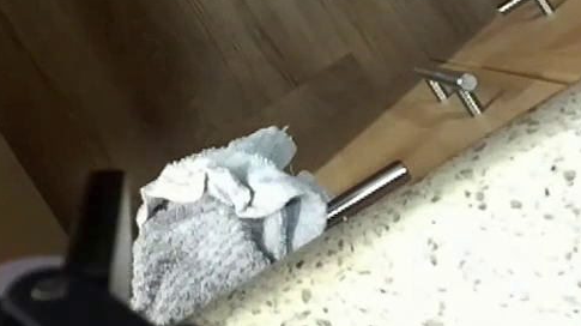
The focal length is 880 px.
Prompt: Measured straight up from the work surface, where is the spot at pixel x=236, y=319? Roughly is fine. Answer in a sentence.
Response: Measured up from the work surface, the spot at pixel x=236, y=319 is at 0 cm.

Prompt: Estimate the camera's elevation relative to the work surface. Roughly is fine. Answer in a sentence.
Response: The camera is 33 cm above the work surface.

